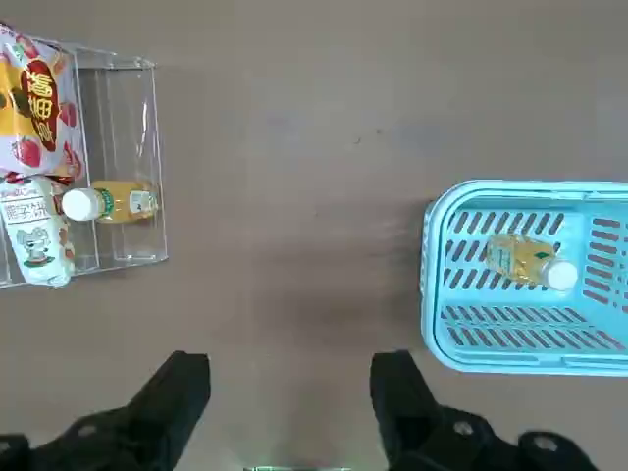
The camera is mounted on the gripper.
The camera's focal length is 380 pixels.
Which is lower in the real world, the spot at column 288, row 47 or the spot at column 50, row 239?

spot at column 288, row 47

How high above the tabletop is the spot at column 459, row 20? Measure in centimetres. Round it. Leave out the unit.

0

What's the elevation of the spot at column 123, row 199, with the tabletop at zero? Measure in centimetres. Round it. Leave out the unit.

10

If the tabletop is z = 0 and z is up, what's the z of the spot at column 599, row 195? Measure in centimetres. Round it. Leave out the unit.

18

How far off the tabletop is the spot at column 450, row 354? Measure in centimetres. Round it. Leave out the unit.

18

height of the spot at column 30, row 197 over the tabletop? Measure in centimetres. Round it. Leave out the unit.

17

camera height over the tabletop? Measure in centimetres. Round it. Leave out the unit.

62

